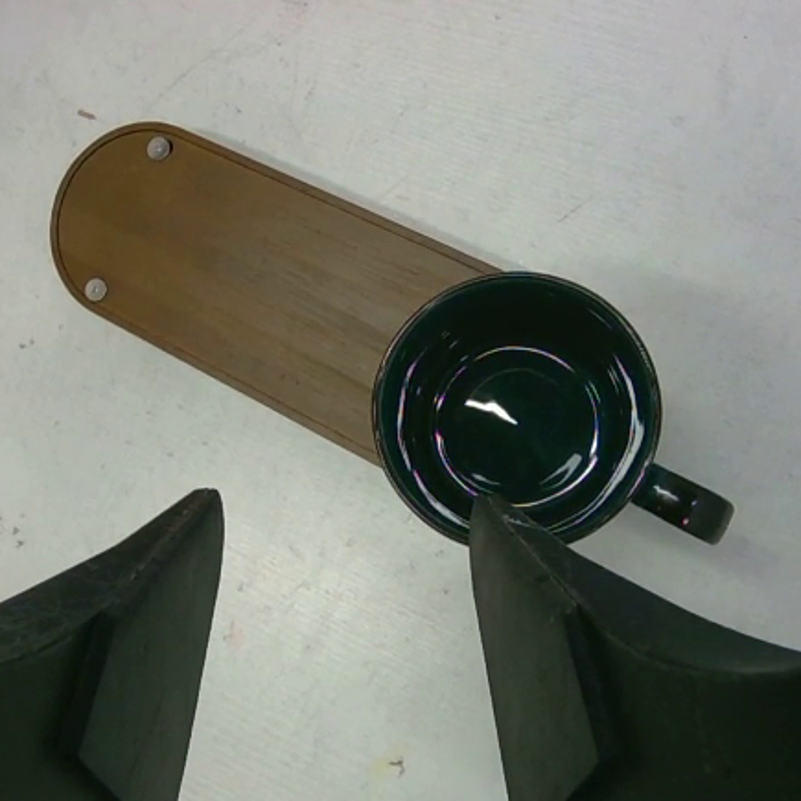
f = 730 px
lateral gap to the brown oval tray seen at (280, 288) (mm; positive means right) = -32
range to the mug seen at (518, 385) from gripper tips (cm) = 16.9
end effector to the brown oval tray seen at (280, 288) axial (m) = 0.180
